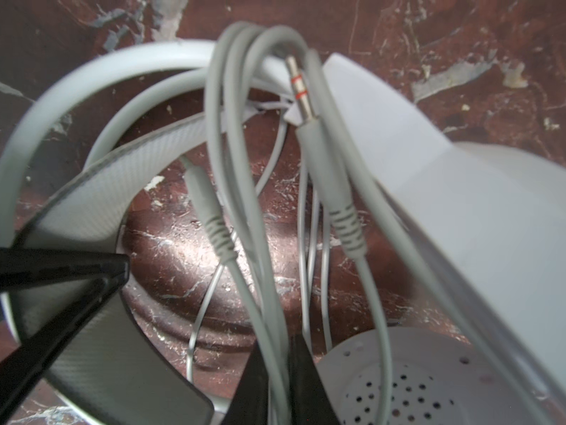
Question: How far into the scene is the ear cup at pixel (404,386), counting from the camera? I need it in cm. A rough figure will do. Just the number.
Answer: 12

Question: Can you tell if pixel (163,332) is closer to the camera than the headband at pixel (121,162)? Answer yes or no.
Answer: no

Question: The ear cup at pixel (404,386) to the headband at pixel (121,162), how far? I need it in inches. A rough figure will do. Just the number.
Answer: 6

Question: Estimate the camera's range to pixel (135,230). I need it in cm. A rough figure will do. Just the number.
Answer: 13

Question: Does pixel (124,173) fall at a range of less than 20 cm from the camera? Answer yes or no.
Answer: yes

